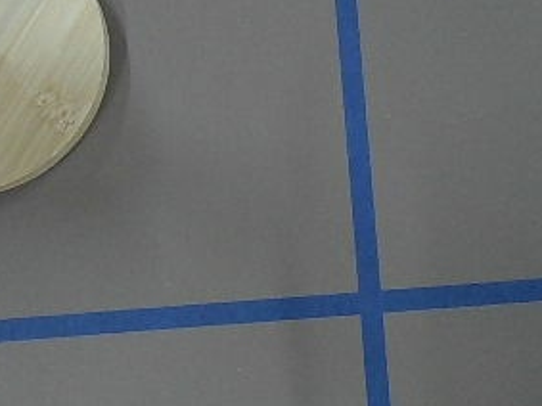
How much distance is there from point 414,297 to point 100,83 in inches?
6.65

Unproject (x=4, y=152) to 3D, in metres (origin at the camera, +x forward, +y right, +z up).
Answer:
(0.402, -0.117, 0.022)

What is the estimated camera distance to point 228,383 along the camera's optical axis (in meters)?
0.391

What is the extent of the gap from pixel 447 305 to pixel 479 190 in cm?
5.4

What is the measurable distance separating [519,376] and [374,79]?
0.148 meters

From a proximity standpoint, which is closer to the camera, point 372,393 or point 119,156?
point 372,393

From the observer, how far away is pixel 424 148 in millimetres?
400

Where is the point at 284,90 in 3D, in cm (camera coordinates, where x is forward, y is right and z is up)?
(40.9, 0.6, 5.1)

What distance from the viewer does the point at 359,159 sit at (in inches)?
15.82

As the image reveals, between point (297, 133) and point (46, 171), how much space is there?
0.115 m

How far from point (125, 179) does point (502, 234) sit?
0.563ft

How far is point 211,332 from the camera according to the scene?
1.295 feet

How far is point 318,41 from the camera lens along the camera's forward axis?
412 mm

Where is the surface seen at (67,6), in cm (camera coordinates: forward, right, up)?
(41.0, -9.0, 8.8)

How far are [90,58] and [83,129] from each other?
3.2cm

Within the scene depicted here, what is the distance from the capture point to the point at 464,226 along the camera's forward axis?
15.49 inches

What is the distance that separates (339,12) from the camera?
413 mm

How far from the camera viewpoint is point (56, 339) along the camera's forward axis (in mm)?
400

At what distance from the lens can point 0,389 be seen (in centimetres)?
39.8
